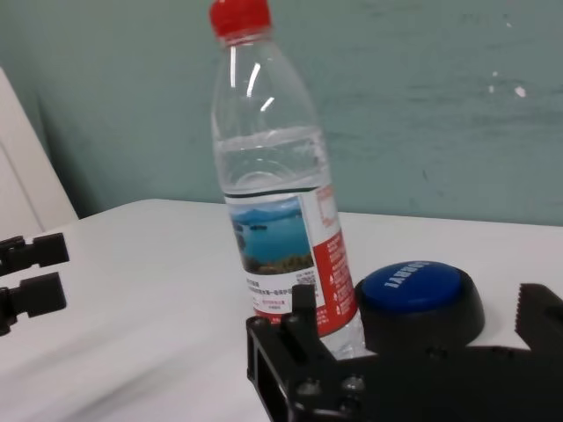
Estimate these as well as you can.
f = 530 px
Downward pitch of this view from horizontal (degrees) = 15
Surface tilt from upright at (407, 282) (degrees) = 79
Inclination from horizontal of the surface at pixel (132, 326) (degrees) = 0
